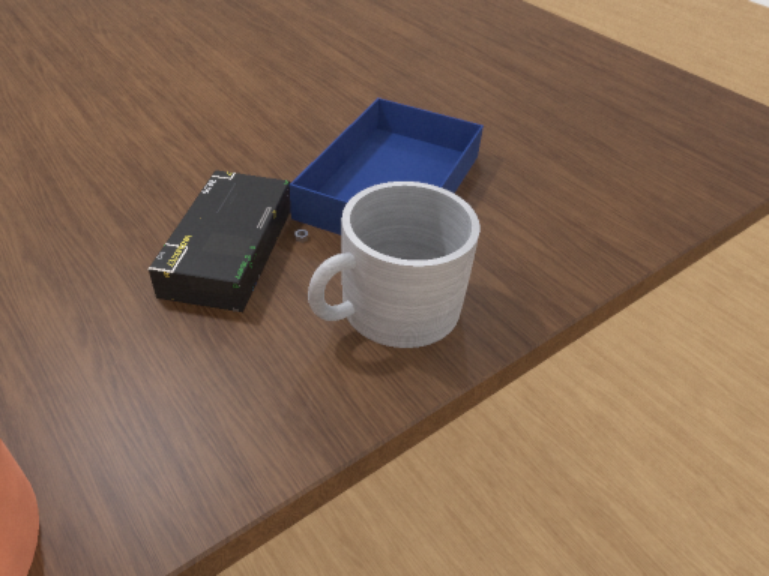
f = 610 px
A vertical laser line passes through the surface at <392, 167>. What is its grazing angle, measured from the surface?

~90 deg

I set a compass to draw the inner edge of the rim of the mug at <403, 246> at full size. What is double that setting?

~7.7 cm

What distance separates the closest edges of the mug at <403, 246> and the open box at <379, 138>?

~0.7 cm

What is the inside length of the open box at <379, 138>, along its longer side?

~16.5 cm

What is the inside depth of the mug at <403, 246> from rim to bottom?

~7.0 cm

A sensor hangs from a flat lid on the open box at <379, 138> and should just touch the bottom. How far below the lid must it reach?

~3.2 cm

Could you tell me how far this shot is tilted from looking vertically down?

~47 deg

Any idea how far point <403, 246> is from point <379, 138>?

~18.9 cm

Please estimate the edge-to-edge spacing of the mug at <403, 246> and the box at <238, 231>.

~5.3 cm

